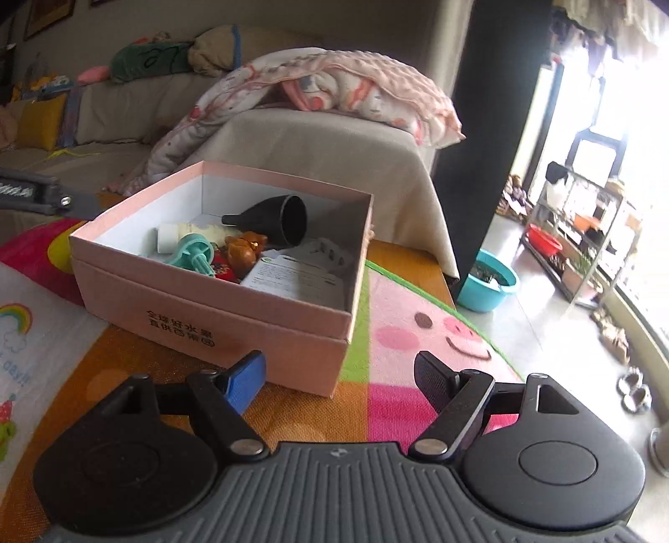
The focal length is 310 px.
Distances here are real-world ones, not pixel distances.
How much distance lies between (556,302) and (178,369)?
1.978 meters

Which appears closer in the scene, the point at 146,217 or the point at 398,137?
the point at 146,217

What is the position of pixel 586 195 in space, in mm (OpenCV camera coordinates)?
(1920, -668, 1776)

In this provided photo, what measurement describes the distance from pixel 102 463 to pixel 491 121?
0.951 meters

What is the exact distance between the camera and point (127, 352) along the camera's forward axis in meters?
0.169

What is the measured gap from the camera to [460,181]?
32.30 inches

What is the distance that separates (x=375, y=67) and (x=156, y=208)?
312 millimetres

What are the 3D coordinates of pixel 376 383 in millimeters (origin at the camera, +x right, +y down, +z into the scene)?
(25, 66, 196)

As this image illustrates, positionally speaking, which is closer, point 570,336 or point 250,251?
point 250,251

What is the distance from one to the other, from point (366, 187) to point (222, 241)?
183mm

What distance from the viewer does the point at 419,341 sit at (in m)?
0.237

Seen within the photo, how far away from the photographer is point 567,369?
1.065 metres

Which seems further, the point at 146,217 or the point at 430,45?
the point at 430,45

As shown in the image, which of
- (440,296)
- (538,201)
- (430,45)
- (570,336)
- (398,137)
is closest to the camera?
(440,296)

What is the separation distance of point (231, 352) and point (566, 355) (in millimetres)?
1523

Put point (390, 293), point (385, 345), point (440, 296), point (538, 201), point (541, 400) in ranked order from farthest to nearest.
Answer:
point (538, 201), point (440, 296), point (390, 293), point (385, 345), point (541, 400)

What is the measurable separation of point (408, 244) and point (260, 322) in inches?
10.99

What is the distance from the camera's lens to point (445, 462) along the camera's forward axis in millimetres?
53

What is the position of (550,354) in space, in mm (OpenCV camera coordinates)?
(947, 324, 1133)

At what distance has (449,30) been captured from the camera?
47.9 cm

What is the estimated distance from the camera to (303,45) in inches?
31.22

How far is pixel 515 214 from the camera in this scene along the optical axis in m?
2.727

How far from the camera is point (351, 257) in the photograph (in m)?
0.281
